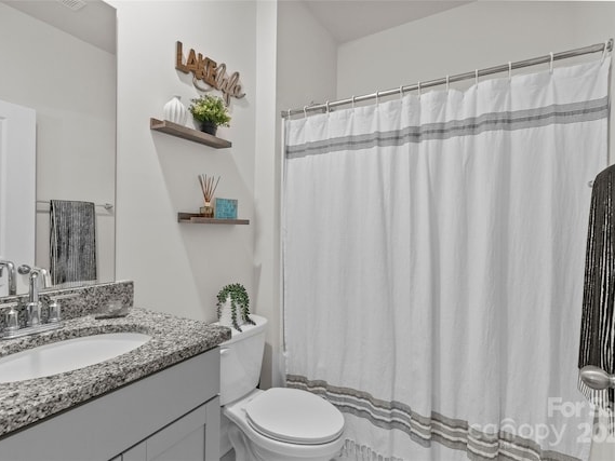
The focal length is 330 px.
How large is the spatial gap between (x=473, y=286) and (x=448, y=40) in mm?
1801

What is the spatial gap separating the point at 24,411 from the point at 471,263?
149 centimetres

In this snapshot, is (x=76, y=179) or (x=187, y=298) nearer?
(x=76, y=179)

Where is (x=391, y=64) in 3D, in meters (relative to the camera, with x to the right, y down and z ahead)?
(0.64, -1.25, 2.49)

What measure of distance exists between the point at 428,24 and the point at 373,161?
1.41 meters

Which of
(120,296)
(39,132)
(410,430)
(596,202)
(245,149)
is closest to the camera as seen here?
(596,202)

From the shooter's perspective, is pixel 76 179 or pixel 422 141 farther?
pixel 422 141

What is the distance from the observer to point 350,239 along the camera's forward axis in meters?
1.77

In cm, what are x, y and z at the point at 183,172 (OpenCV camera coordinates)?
(-60, -28, 161)

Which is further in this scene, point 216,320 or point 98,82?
point 216,320

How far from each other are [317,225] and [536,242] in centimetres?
102

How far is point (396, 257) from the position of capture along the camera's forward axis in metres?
1.63

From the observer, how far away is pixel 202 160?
1.71 metres

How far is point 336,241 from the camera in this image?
179 cm

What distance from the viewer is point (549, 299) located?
1.29 meters

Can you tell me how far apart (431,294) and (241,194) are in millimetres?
1160

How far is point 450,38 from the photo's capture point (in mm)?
2282

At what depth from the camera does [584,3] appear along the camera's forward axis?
167 centimetres

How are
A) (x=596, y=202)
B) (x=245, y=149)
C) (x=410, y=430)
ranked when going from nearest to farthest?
(x=596, y=202), (x=410, y=430), (x=245, y=149)

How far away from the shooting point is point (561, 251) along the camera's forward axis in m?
1.29

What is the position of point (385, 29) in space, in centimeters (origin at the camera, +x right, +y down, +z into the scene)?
(59, -152, 250)

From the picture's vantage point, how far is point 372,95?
5.51 ft

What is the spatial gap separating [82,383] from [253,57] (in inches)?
74.9
